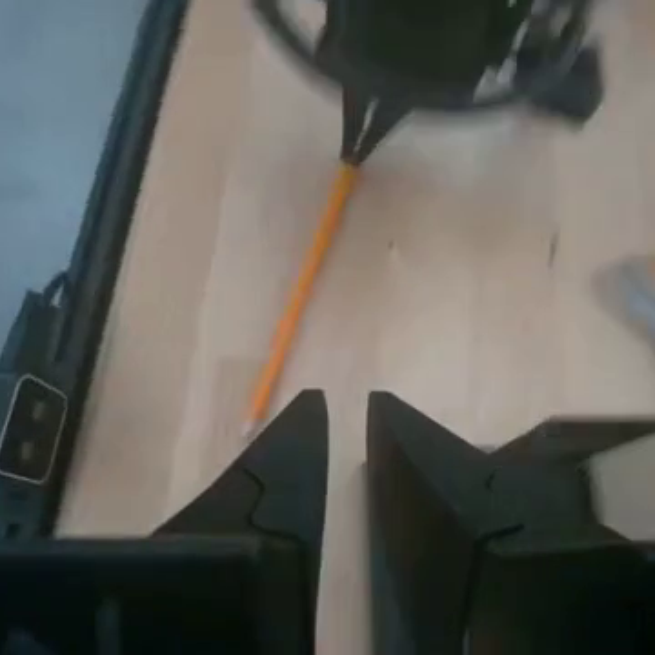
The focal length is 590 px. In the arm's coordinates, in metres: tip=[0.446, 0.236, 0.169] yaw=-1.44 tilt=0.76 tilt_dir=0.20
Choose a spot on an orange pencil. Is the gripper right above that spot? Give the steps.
Orange pencil: at (348, 171)
Where the gripper would land: (350, 516)
Offset right in the image: about 0.005 m
Offset up in the image: about 0.192 m
Image right, in the arm's axes = (cos(yaw), sin(yaw)) = (cos(-1.44), sin(-1.44)) = (0.130, -0.991)
Image up, in the arm's axes = (-sin(yaw), cos(yaw)) = (0.991, 0.130)
Move = offset right * image right + offset up * image up = 0.005 * (0.130, -0.991) + 0.192 * (0.991, 0.130) = (0.191, 0.020) m
New position = tip + move = (0.446, 0.236) + (0.191, 0.020) = (0.637, 0.256) m
Length of the move = sqrt(0.191^2 + 0.020^2) = 0.192 m
Lined up (within 0.02 m)? 0.192 >= 0.02, so no
